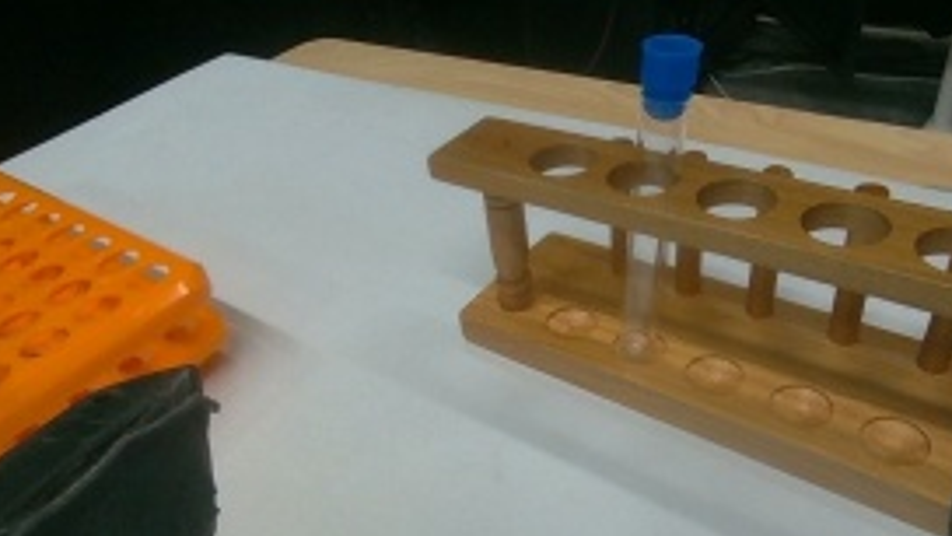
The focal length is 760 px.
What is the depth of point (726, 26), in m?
1.918
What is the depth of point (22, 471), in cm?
6.5
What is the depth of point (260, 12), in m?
1.389
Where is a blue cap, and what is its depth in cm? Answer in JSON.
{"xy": [670, 47], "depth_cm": 21.0}
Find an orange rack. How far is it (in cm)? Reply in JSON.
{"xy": [15, 303], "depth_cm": 29.8}
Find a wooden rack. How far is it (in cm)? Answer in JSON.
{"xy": [841, 397], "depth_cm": 25.0}
